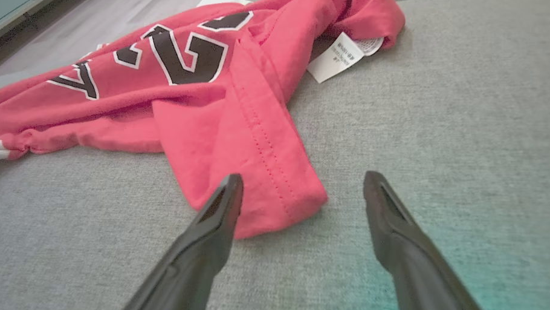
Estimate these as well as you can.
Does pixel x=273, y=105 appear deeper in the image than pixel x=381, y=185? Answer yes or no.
yes
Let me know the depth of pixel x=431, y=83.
16.9 centimetres
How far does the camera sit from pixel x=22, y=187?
20.6 centimetres
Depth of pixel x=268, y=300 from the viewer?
11.5 centimetres
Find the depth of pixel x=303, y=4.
20.2 centimetres
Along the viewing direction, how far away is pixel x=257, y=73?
17.0 centimetres
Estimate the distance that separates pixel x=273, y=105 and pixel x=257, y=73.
2.9 centimetres
